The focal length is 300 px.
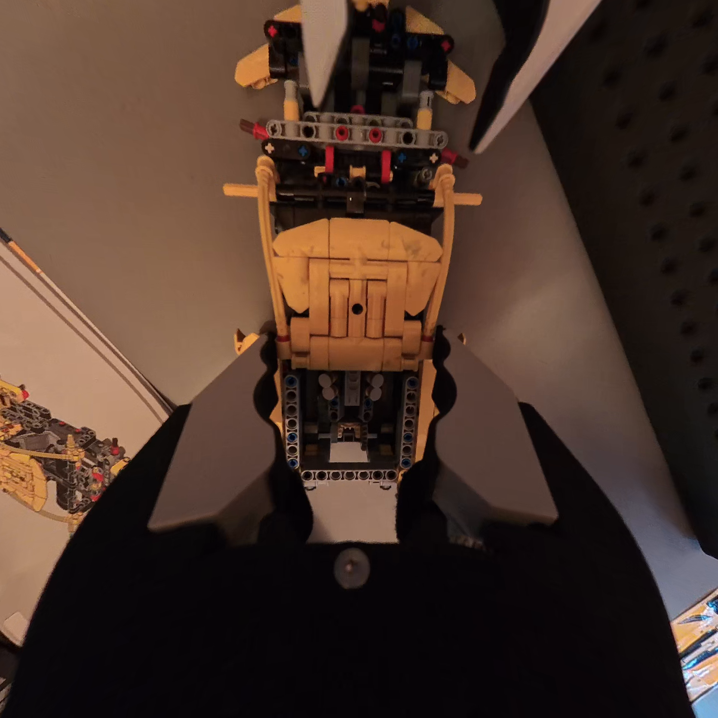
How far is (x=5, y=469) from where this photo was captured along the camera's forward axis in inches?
7.89

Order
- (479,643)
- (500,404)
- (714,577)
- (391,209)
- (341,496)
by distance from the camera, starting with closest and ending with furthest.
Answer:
(479,643) → (500,404) → (391,209) → (341,496) → (714,577)

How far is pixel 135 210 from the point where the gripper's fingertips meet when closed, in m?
0.145

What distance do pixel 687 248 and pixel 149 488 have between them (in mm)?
275

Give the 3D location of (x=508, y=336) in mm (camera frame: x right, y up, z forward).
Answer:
(100, 15, 202)

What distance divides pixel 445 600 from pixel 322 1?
5.74 inches

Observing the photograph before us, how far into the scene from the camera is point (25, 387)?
190mm

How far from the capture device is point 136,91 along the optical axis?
6.17 inches

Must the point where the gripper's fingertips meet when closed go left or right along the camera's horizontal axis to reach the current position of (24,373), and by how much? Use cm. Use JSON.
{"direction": "left", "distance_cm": 20.8}

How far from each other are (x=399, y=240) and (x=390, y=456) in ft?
0.389

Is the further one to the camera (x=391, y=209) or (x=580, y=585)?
(x=391, y=209)

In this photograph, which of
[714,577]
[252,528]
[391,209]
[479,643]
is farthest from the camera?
[714,577]

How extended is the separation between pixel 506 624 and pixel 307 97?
19.9 centimetres

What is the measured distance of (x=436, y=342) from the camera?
13.0 cm

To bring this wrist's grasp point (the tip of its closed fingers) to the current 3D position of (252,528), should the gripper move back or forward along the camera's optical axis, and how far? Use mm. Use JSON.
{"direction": "back", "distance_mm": 85}

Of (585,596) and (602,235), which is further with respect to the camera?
(602,235)

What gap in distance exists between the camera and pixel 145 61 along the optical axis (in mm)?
154

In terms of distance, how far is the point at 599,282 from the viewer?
0.638 ft

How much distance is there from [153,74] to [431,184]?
0.155 metres

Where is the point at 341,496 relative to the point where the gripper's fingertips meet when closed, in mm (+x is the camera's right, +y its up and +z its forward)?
(-13, -118, 73)

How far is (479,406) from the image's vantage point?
8.9 centimetres

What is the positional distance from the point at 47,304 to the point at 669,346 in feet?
1.255

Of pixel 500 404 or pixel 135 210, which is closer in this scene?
pixel 500 404

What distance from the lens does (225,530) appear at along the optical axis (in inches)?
2.43

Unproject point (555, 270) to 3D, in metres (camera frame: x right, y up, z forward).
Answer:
(0.126, 0.056, 0.193)

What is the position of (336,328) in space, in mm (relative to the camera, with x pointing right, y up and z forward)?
(-9, 13, 128)

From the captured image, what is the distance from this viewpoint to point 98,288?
0.180 m
